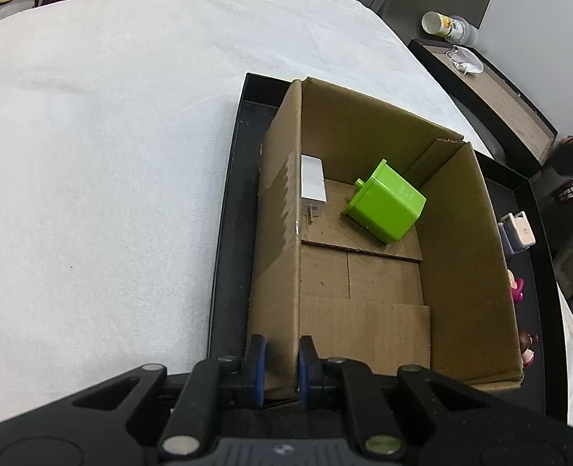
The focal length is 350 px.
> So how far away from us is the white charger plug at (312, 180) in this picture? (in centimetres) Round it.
Approx. 27cm
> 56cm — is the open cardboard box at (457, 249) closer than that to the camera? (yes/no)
Yes
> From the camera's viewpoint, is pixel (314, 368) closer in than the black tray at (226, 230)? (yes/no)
Yes
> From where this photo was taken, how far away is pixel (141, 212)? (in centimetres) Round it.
Approx. 25cm
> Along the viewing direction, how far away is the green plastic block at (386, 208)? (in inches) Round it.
Approx. 10in
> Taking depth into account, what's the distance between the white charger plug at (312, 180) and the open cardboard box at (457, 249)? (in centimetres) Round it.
Approx. 13cm
